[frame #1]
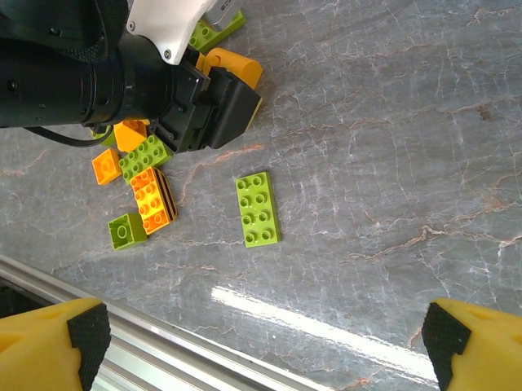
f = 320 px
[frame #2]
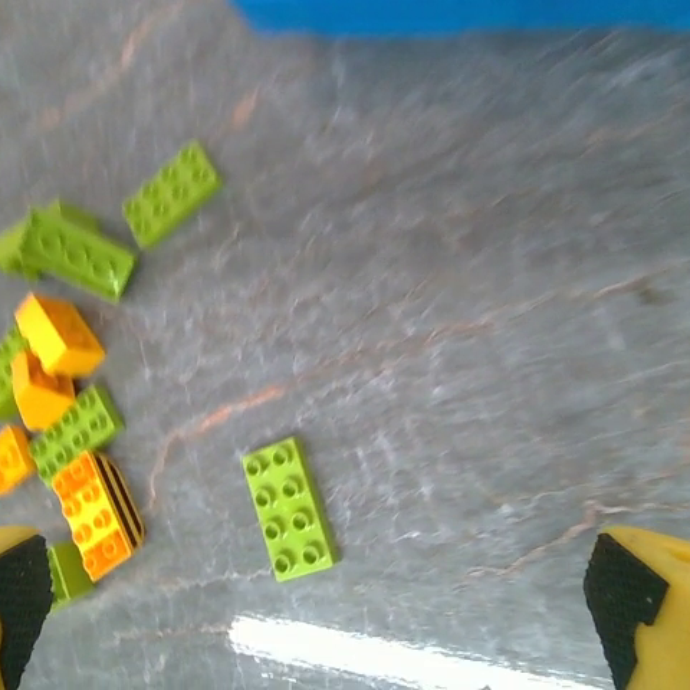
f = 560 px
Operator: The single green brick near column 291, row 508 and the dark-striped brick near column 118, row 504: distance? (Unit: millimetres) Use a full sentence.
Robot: Between the single green brick near column 291, row 508 and the dark-striped brick near column 118, row 504, the distance is 107 mm.
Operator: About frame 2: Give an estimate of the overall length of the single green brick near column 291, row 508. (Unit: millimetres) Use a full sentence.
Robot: Taking its longest dimension, the single green brick near column 291, row 508 measures about 64 mm.
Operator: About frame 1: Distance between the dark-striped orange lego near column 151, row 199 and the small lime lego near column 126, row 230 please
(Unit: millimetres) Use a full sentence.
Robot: The segment joining the dark-striped orange lego near column 151, row 199 and the small lime lego near column 126, row 230 has a length of 44 mm.
